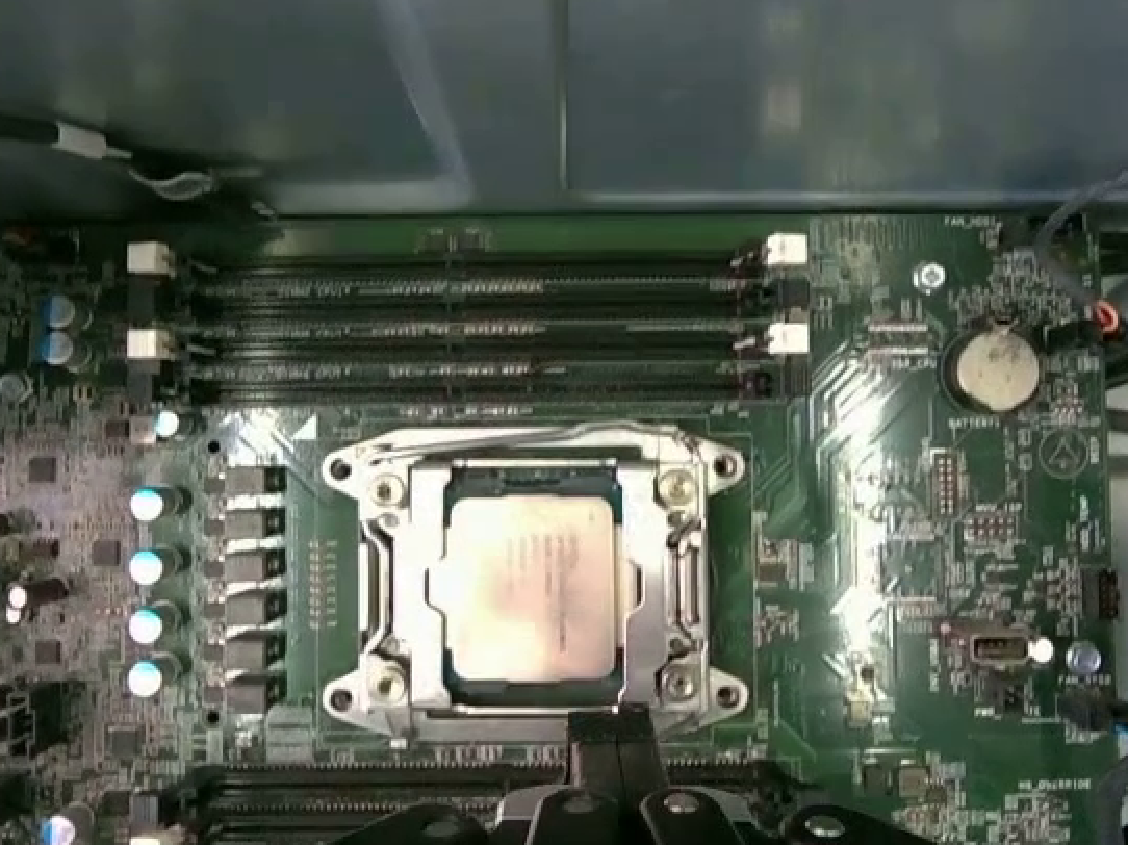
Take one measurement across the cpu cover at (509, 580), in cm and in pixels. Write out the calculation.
Actual size ≈ 8.2 cm
Endpoints: (360, 584), (705, 577)
Size in the image = sqrt((705 - 360)^2 + (584 - 577)^2) = 345 px
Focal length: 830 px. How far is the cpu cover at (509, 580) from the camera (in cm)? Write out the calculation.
Depth = focal length * actual size / size in the image = 830 * 8.2 / 345 = 19.7 cm
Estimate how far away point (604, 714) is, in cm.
15.6
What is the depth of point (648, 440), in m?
0.200
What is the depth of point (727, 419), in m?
0.203
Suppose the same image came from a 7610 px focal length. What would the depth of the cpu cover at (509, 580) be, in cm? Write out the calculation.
Depth = focal length * actual size / size in the image = 7610 * 8.2 / 345 = 180.9 cm
